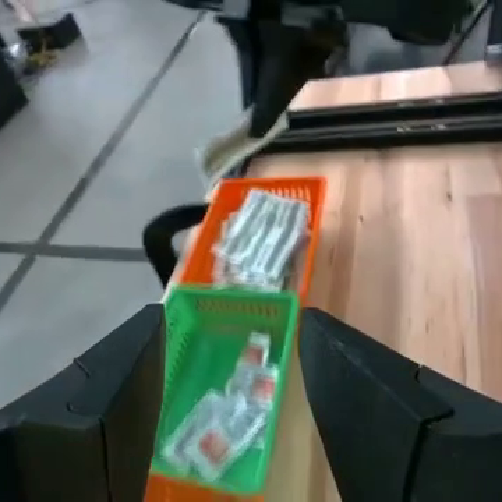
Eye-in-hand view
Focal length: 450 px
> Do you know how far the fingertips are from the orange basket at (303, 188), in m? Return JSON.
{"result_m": 0.363}
